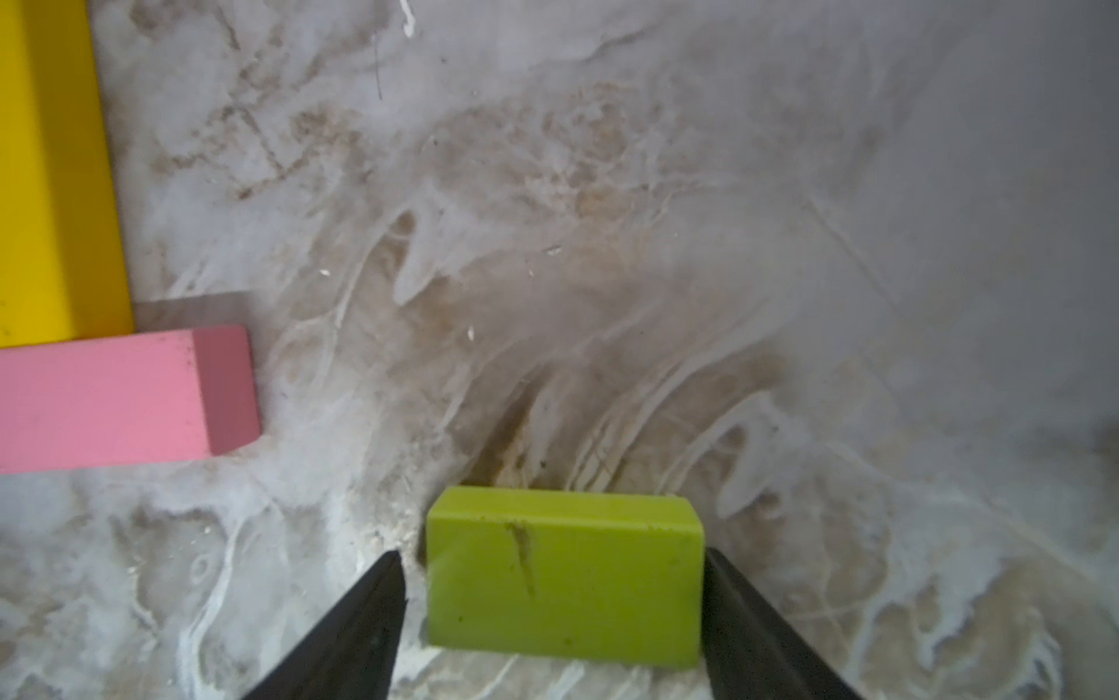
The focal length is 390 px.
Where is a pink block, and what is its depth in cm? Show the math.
Location: (149, 397)
Edges: (119, 336), (131, 463)
Apparent span = sqrt((131 - 119)^2 + (463 - 336)^2) = 128 px
Actual span: about 2.8 cm
Distance = focal length * actual span / apparent span = 390 * 2.8 / 128 = 8.5 cm
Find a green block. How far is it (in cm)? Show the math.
Location: (569, 574)
Edges: (428, 570), (702, 583)
Apparent span = sqrt((702 - 428)^2 + (583 - 570)^2) = 274 px
Actual span: about 6.0 cm
Distance = focal length * actual span / apparent span = 390 * 6.0 / 274 = 8.5 cm
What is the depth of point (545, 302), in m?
0.096
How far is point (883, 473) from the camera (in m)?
0.092
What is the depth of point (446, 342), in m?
0.099
